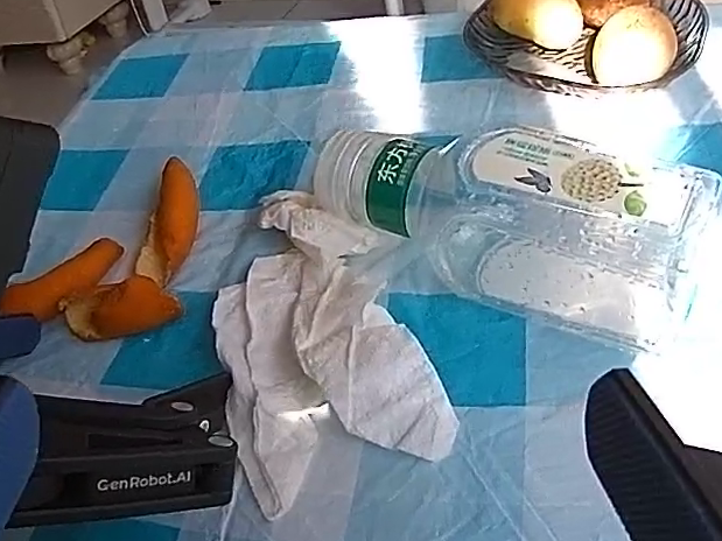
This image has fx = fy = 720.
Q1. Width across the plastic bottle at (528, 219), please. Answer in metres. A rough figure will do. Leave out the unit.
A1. 0.06

